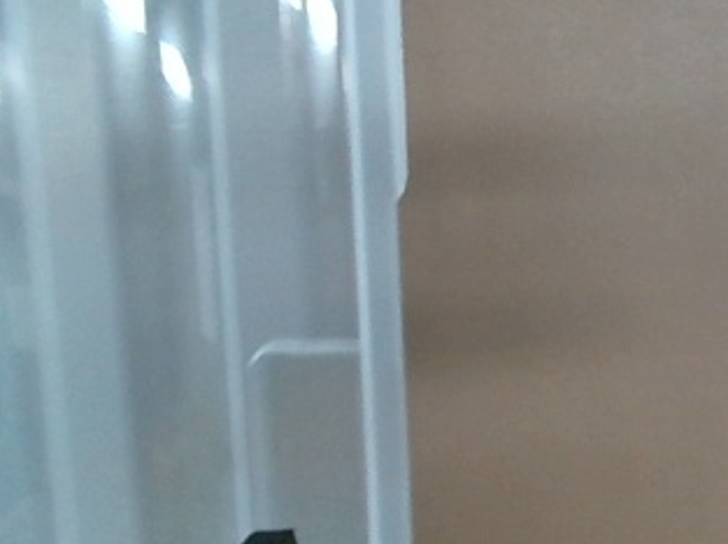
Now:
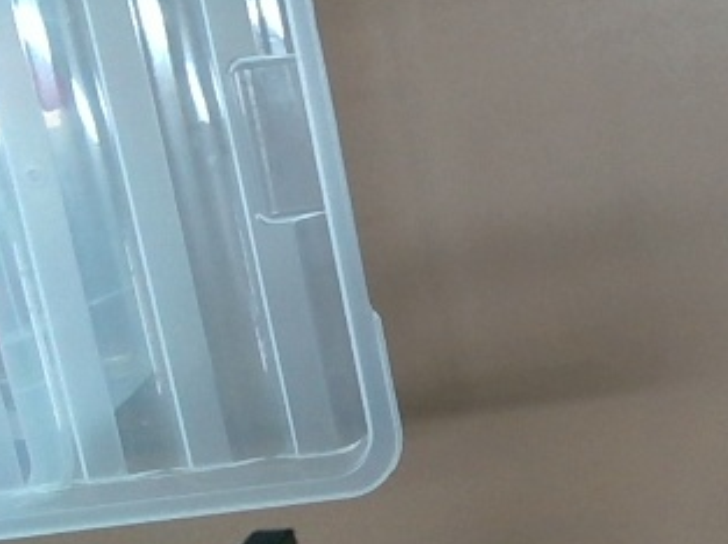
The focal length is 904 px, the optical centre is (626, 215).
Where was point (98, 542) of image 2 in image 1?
out of view
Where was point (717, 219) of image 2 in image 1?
out of view
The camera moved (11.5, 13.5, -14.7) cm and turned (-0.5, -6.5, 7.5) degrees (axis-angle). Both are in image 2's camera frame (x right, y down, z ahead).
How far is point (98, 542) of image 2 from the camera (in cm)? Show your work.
Match in image 1: out of view, so can't triangulate
Depth ≈ 69.6 cm
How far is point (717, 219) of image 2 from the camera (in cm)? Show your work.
Match in image 1: out of view, so can't triangulate
Depth ≈ 64.1 cm
